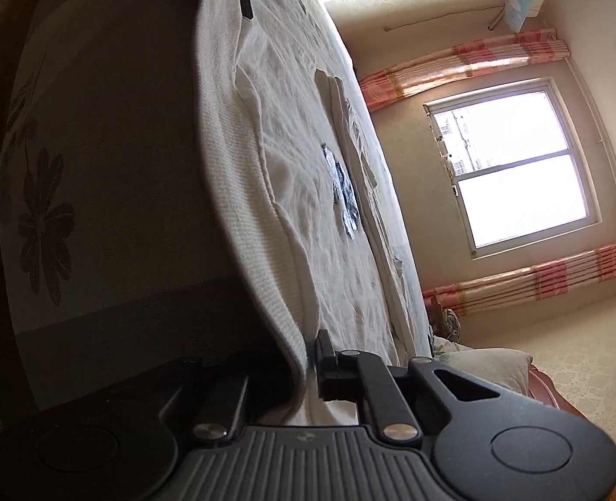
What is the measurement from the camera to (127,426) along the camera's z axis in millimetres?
51

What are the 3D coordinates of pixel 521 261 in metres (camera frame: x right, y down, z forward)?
(1.779, 0.071, 2.275)

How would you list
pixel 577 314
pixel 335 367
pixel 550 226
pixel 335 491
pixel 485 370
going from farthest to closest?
pixel 550 226
pixel 577 314
pixel 485 370
pixel 335 367
pixel 335 491

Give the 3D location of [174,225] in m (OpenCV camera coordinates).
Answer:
(-0.045, -0.009, 0.103)

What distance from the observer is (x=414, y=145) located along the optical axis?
252.1cm

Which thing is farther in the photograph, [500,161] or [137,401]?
[500,161]

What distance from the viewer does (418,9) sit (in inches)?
77.66

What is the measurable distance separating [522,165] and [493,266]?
946mm

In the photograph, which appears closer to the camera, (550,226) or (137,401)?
(137,401)

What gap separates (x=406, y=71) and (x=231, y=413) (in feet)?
9.441

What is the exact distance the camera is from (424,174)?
8.235 ft

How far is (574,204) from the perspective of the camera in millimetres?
2132

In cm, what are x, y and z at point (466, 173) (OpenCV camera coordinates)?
(135.4, -66.6, 248.1)

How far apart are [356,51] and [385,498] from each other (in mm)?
3082

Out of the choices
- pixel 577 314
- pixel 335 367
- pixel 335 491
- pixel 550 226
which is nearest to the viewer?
pixel 335 491

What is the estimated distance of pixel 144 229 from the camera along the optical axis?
0.102 meters

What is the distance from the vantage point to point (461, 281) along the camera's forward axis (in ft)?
7.991

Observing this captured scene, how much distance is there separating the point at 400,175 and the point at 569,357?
191.0 cm

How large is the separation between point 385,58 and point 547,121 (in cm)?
160.6

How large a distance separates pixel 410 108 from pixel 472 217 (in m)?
1.069

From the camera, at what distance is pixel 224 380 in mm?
75

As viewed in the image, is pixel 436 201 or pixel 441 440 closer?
pixel 441 440

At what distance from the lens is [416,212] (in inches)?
99.77
